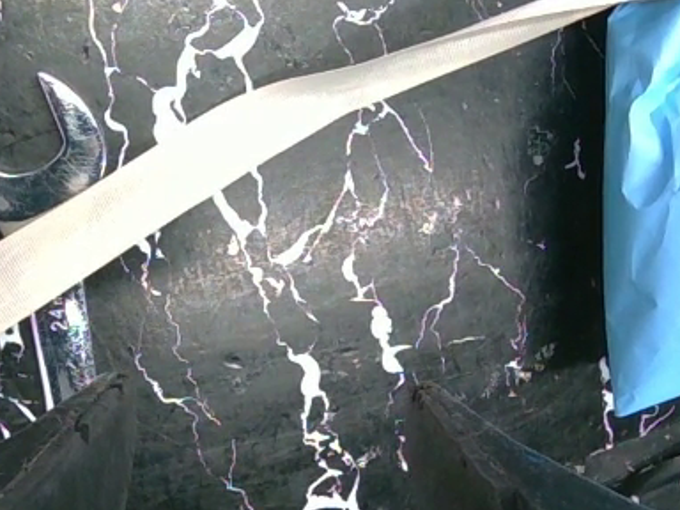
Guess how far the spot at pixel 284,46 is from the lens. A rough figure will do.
Looks like 265 millimetres.
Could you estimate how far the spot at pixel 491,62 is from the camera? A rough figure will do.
About 292 millimetres.
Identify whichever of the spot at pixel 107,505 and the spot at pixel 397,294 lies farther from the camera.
The spot at pixel 397,294 is further.
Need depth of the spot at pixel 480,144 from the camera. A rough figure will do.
About 297 millimetres from the camera.
